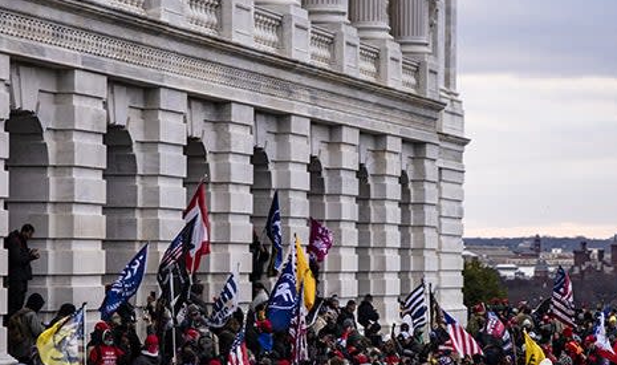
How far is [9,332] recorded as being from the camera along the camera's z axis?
33266 millimetres

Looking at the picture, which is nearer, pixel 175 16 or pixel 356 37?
pixel 175 16

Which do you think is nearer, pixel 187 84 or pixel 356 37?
pixel 187 84

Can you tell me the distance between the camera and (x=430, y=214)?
59.3 metres

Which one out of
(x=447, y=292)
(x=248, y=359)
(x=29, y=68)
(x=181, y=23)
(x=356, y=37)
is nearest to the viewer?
(x=248, y=359)

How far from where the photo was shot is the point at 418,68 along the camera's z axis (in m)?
57.7

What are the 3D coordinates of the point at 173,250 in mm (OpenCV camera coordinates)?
(-2004, 1003, 32633)

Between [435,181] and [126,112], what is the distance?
2309 centimetres

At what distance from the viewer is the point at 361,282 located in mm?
54199

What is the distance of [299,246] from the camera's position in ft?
111

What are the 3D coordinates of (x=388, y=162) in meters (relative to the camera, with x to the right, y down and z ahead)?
(1.97, -0.49, 54.50)

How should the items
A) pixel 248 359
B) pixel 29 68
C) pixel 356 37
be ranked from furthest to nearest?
pixel 356 37 > pixel 29 68 > pixel 248 359

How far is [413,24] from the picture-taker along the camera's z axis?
59.1 meters

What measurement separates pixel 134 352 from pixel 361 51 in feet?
71.8

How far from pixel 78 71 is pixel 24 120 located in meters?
1.42

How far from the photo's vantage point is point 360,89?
51.5 m

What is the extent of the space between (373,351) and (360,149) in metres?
20.1

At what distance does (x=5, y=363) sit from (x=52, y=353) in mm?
7374

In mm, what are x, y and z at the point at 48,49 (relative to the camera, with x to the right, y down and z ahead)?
(-3995, -2039, 33917)

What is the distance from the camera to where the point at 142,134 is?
1525 inches

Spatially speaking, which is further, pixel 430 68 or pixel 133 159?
pixel 430 68

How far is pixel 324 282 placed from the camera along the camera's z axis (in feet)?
161

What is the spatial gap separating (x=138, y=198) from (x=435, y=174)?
22.2 metres
